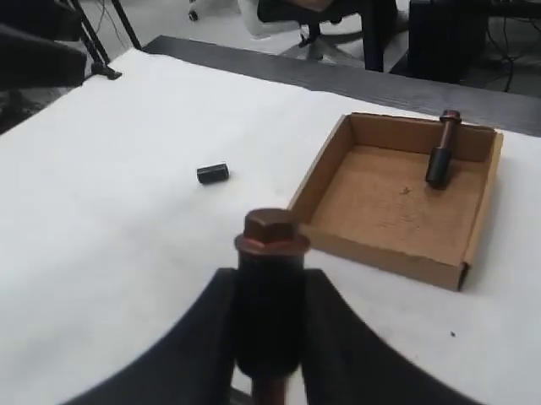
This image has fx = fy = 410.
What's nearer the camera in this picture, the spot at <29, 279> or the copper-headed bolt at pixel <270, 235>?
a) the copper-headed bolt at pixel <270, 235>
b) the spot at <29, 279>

a

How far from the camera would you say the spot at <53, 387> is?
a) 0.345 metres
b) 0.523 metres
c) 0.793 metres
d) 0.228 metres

a

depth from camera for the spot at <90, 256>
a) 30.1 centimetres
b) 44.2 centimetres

b

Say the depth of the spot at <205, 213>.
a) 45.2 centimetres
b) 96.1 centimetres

a

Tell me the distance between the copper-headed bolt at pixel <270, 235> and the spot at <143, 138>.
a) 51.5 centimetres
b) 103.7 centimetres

a

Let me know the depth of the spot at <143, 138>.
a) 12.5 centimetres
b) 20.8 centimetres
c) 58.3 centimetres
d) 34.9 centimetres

c

